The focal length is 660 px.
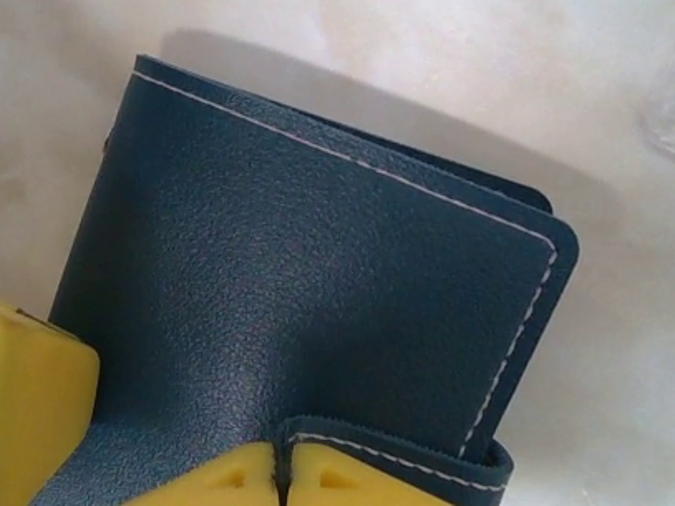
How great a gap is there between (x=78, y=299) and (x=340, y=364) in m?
0.047

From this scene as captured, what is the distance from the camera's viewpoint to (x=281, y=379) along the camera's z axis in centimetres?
10.1

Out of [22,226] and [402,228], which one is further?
[22,226]

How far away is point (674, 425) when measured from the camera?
11.5 centimetres

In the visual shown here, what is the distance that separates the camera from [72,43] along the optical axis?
11.9 cm

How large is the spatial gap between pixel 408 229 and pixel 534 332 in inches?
0.90

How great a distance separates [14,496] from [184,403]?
0.029 metres

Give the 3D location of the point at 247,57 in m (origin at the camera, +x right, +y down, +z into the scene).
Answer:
(-0.016, -0.035, 0.116)

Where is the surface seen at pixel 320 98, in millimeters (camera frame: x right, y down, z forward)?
(-3, -27, 115)

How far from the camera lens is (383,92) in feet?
0.374

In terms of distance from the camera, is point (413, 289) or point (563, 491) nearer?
point (413, 289)

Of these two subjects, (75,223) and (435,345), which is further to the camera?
(75,223)

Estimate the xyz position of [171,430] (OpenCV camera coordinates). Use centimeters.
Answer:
(-2.7, 2.9, 10.6)

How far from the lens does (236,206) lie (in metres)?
0.101

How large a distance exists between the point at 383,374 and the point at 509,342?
0.061 feet

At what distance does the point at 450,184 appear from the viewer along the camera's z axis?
0.312ft

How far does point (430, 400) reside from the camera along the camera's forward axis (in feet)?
0.321

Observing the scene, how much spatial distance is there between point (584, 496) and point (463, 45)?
81mm

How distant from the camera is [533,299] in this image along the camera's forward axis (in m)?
0.095

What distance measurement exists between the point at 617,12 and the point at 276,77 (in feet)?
0.189

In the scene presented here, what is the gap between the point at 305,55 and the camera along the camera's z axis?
115 millimetres
